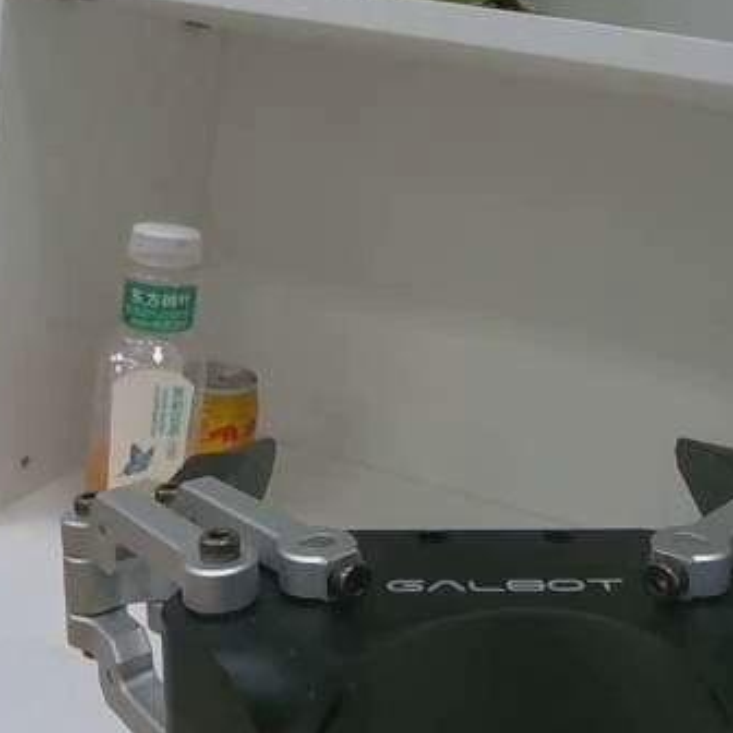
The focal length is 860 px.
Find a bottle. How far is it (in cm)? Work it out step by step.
Position in the image: (151, 365)
Edges: (103, 353), (198, 365)
Size in the image = sqrt((198 - 103)**2 + (365 - 353)**2) = 96 px
Real size ~ 5.3 cm
Distance = focal length * real size / size in the image = 860 * 5.3 / 96 = 47.5 cm
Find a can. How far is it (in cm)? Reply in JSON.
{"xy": [234, 387], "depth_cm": 58.6}
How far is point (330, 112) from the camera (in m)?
0.677
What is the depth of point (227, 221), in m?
0.713
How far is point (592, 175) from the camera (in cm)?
62.8
